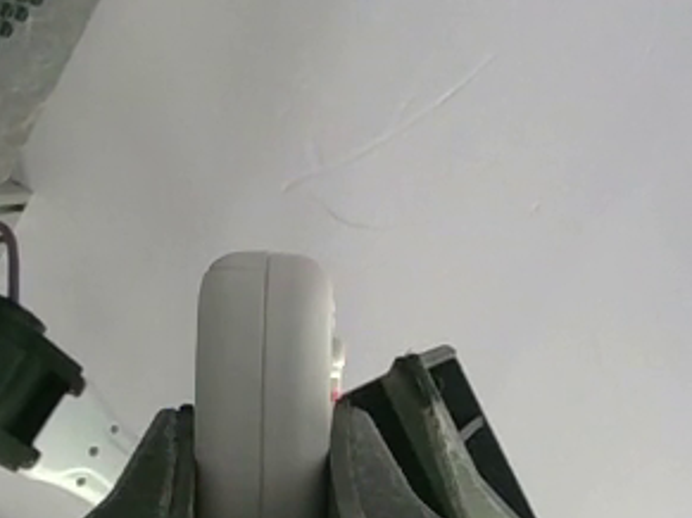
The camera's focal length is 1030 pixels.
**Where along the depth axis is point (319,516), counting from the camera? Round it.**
Roughly 5 inches from the viewpoint.

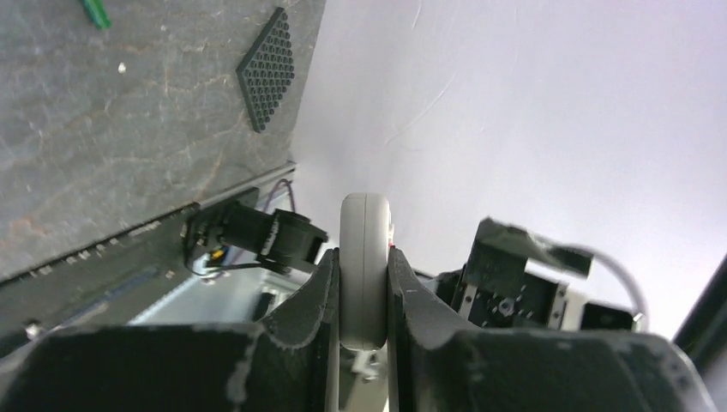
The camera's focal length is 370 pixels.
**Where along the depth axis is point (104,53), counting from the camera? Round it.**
Roughly 10 inches from the viewpoint.

